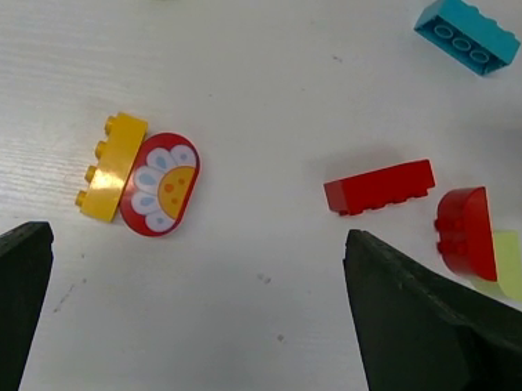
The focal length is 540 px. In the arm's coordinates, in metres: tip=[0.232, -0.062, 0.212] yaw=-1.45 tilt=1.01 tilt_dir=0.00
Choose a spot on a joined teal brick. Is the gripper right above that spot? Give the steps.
Joined teal brick: pixel (452, 22)
Spot straight below the gripper: (146, 240)
Gap right in the image ≈ 0.199 m
Gap up in the image ≈ 0.148 m
Image right, in the arm's axes = (cos(yaw), sin(yaw)) = (cos(-1.45), sin(-1.45)) = (0.121, -0.993)
Image up, in the arm's axes = (-sin(yaw), cos(yaw)) = (0.993, 0.121)
Move = gap right × image right + gap up × image up = 0.199 × (0.121, -0.993) + 0.148 × (0.993, 0.121) = (0.171, -0.180) m
Goal = tip + move = (0.232, -0.062) + (0.171, -0.180) = (0.403, -0.242) m
Distance to move = √(0.171² + (-0.180)²) = 0.248 m
Lined up (within 0.02 m)? 0.248 ≥ 0.02, so no
